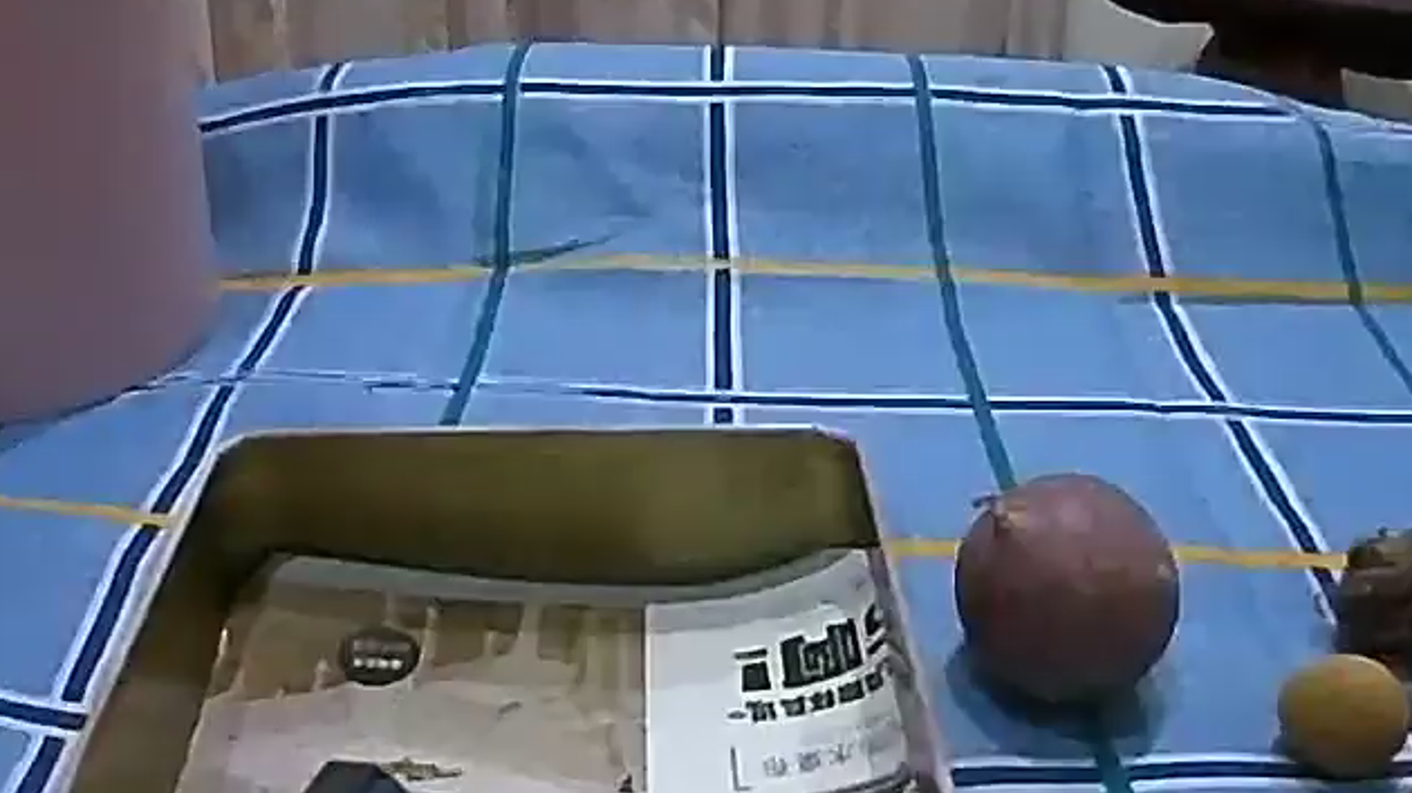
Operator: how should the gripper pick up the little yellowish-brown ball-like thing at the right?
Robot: gently, so it doesn't roll
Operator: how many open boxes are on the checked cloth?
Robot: just one
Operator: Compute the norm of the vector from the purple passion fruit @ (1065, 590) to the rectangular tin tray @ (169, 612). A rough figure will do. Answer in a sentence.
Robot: The straight-line distance between the purple passion fruit @ (1065, 590) and the rectangular tin tray @ (169, 612) is 18 centimeters.
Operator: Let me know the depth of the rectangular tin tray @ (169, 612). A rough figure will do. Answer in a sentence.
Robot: From the lens, the rectangular tin tray @ (169, 612) is about 25 centimeters away.
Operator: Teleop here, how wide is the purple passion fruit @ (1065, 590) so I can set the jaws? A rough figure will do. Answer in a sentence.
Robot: Measured across, the purple passion fruit @ (1065, 590) comes to 5 centimeters.
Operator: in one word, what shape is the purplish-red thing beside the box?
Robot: round
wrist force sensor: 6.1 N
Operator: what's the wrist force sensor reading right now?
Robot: the wrist force sensor reads 6.1 N.
